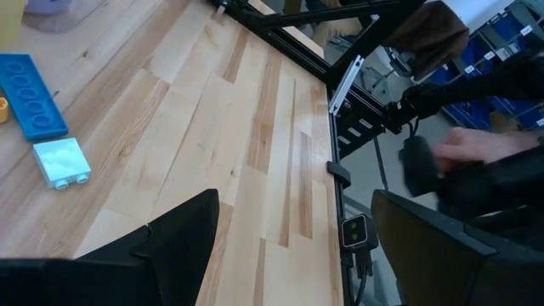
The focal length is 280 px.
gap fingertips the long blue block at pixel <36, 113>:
11.4 in
